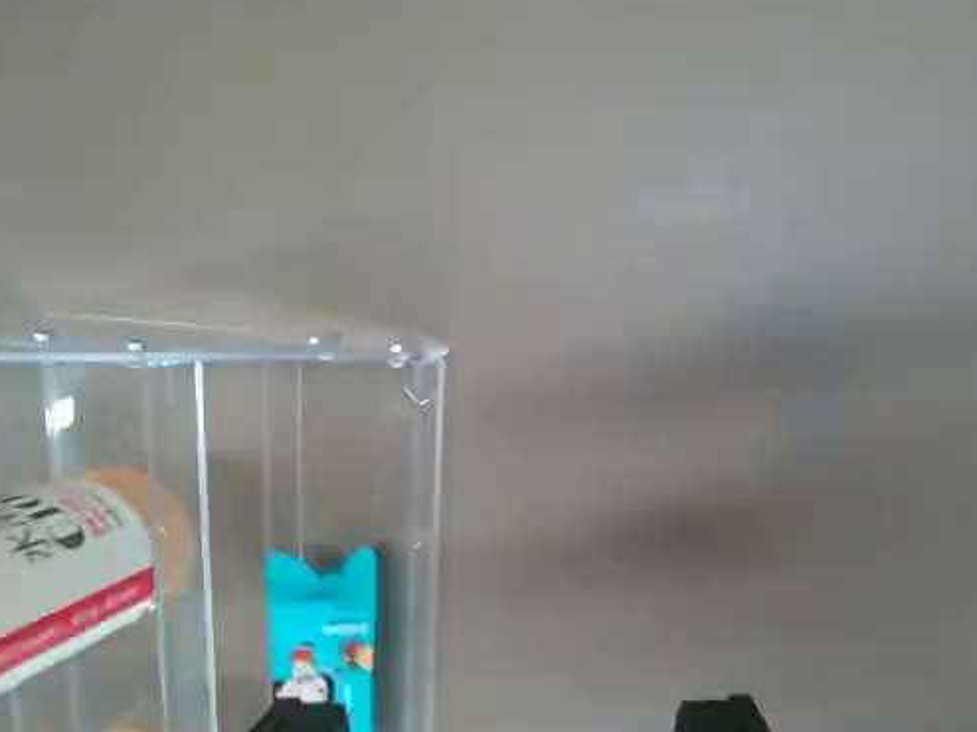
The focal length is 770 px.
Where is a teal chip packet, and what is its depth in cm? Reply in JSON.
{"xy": [325, 612], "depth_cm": 34.5}
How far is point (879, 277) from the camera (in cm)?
31.2
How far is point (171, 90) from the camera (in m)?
0.34
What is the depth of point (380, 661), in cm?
39.8
